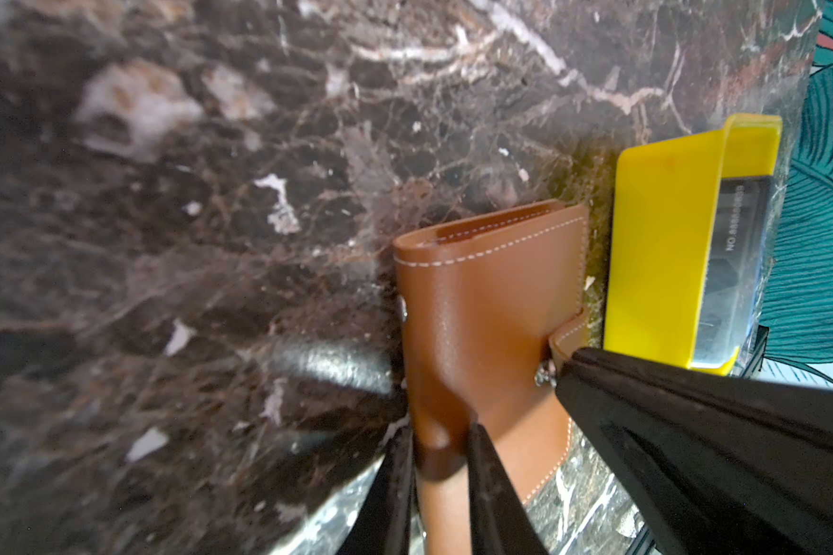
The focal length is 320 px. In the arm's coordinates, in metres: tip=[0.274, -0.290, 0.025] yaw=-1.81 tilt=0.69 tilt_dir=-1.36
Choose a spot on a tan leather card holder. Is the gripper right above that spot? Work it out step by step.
Tan leather card holder: pixel (490, 274)
Where the gripper would land: (435, 444)
Error right in the picture: about 0.010 m
Error up in the picture: about 0.049 m
Picture right, in the arm's axes = (cos(yaw), sin(yaw)) = (cos(-1.81), sin(-1.81)) = (-0.237, -0.972)
Picture up, in the arm's axes = (-sin(yaw), cos(yaw)) = (0.972, -0.237)
Move = error right * picture right + error up * picture up = 0.010 * (-0.237, -0.972) + 0.049 * (0.972, -0.237) = (0.045, -0.021) m
Goal = tip + move = (0.274, -0.290) + (0.045, -0.021) = (0.319, -0.311) m
Length of the move = sqrt(0.045^2 + (-0.021)^2) = 0.050 m
Lined up (within 0.02 m)? 0.050 >= 0.02, so no
